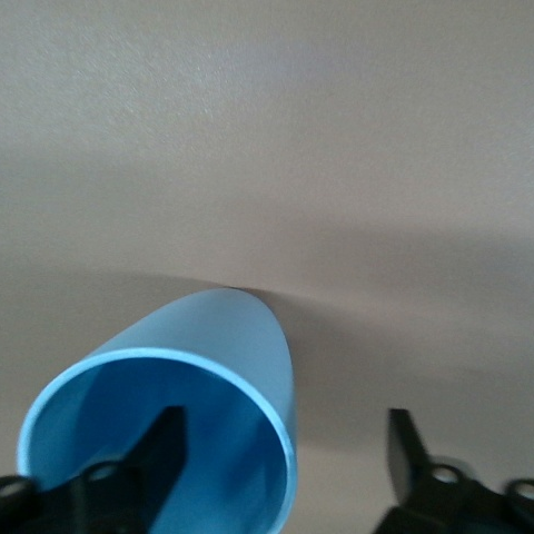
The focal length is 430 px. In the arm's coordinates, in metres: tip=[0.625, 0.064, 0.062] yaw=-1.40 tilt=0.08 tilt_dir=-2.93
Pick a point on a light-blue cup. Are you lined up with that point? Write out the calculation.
Light-blue cup: at (208, 355)
Spot straight below the gripper: (290, 425)
Offset right in the image ~ -0.018 m
Offset up in the image ~ 0.046 m
Image right, in the arm's axes = (cos(yaw), sin(yaw)) = (cos(-1.40), sin(-1.40)) = (0.170, -0.985)
Image up, in the arm's axes = (-sin(yaw), cos(yaw)) = (0.985, 0.170)
Move = offset right * image right + offset up * image up = -0.018 * (0.170, -0.985) + 0.046 * (0.985, 0.170) = (0.042, 0.026) m
Target = tip + move = (0.625, 0.064) + (0.042, 0.026) = (0.667, 0.090) m
Length of the move = sqrt(0.042**2 + 0.026**2) = 0.049 m
Lined up (within 0.02 m)? 0.049 >= 0.02, so no
